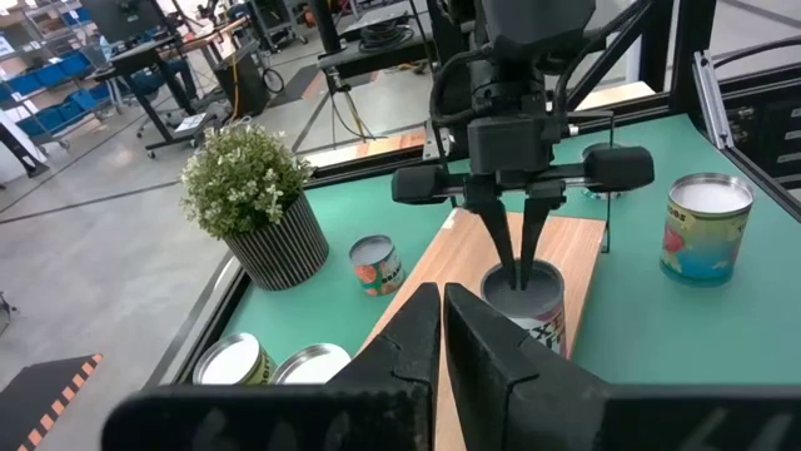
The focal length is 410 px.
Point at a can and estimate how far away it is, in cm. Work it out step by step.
Pixel: (710, 199)
Edge pixels: (700, 282), (714, 173)
Apparent size = √((714 - 700)² + (282 - 173)²) = 110 px
Actual size ≈ 11.1 cm
Distance from the camera = focal length · actual size / apparent size = 410 · 11.1 / 110 = 41.4 cm
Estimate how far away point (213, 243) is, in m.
2.651
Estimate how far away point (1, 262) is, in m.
3.376
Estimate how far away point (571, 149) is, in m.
0.682
